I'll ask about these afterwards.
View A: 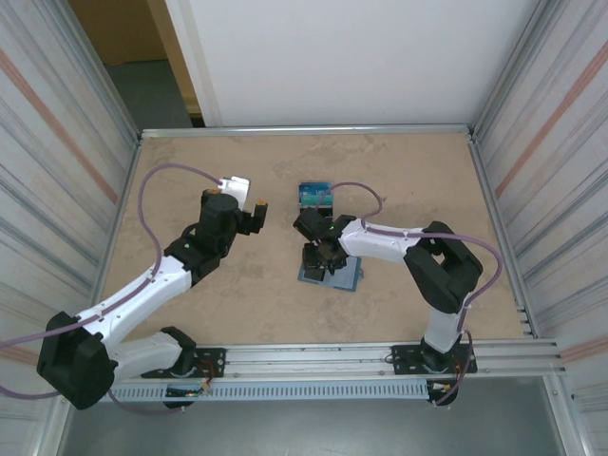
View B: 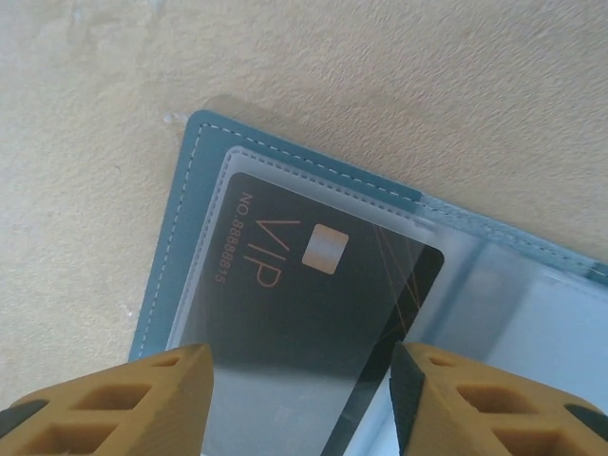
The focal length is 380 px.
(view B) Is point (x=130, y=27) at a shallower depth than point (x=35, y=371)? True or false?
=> true
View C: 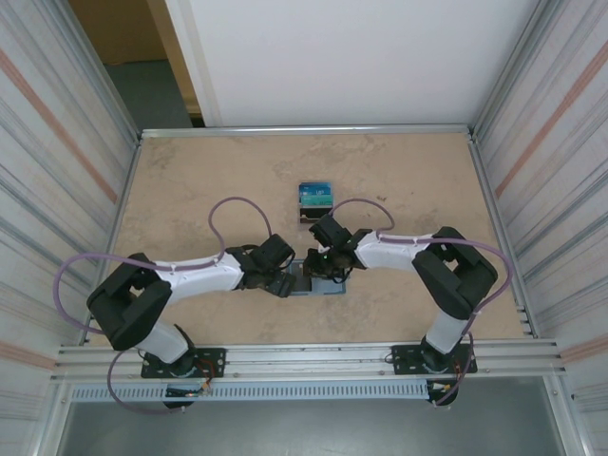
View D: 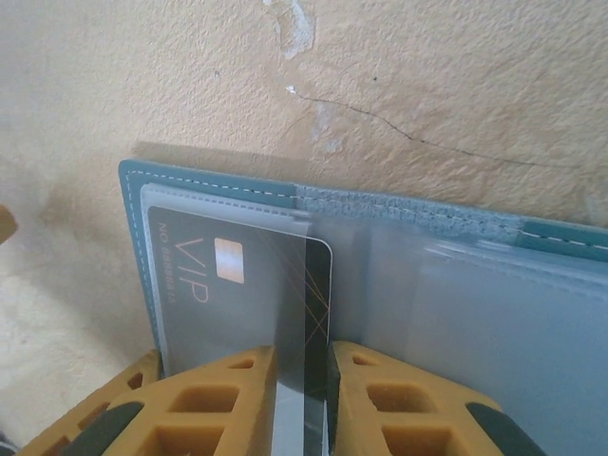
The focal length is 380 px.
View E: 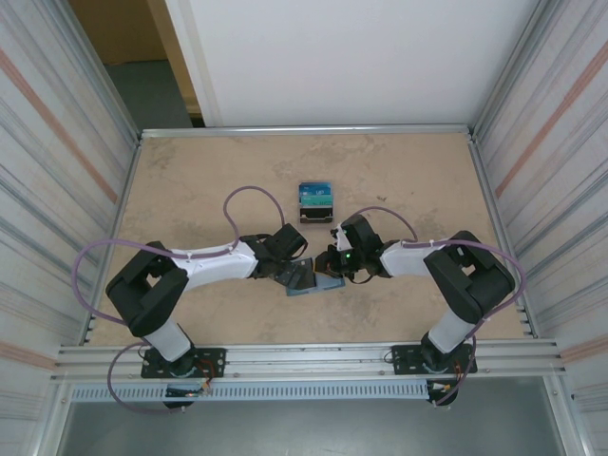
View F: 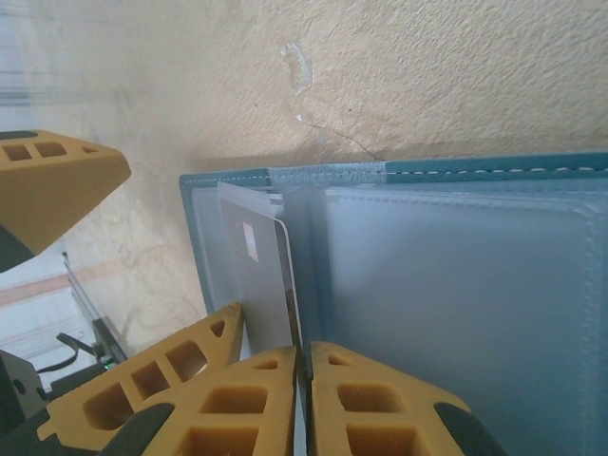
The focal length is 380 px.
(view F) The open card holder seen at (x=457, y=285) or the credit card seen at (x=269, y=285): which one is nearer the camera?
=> Pretty sure it's the open card holder.
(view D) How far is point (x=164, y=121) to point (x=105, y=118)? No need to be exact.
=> ~1 in
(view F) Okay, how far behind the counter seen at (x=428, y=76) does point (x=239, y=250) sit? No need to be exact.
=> Depth difference is 2 in.
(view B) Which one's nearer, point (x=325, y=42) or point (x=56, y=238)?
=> Going with point (x=325, y=42).
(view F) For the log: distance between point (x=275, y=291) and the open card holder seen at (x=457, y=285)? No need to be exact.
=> I'd say 2 in.
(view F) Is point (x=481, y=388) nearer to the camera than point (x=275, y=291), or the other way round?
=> Point (x=481, y=388) is closer.
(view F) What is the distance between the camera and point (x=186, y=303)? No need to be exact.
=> Maybe 8 in.
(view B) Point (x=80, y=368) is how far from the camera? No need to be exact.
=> It's about 5 in away.
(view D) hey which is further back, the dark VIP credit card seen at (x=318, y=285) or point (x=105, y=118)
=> Point (x=105, y=118) is further away.
